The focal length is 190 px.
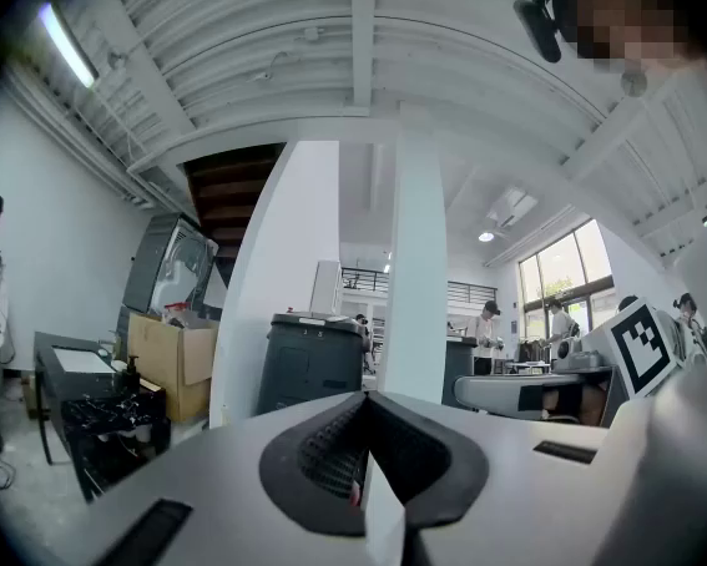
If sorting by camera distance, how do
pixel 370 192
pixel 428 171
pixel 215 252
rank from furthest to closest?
pixel 370 192 > pixel 215 252 > pixel 428 171

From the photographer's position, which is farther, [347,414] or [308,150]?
[308,150]

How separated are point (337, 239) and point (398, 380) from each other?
10.694ft

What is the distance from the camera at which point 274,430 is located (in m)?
0.06

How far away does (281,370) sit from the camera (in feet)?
2.87

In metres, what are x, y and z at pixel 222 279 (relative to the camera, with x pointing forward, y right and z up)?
(2.484, -1.924, 0.072)

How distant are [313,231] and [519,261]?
743.6cm

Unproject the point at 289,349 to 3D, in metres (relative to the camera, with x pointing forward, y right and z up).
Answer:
(0.909, -0.331, -0.340)

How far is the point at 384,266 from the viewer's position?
6.78m

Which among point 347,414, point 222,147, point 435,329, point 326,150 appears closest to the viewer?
point 347,414

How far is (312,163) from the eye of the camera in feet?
5.64

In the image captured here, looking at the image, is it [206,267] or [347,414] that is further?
[206,267]

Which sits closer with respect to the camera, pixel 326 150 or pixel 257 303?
pixel 257 303

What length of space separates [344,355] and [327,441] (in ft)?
2.95

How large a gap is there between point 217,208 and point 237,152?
740 mm

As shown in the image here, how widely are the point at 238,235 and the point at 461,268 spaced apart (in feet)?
22.76

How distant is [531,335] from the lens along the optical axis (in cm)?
448.9

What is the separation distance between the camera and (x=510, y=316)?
5.30 metres

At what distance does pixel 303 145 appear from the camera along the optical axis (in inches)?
56.05

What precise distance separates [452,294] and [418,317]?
21.358 feet

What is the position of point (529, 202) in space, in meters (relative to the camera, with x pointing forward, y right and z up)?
(3.845, 4.823, 2.362)

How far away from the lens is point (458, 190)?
458.5cm

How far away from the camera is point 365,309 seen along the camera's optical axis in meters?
6.27
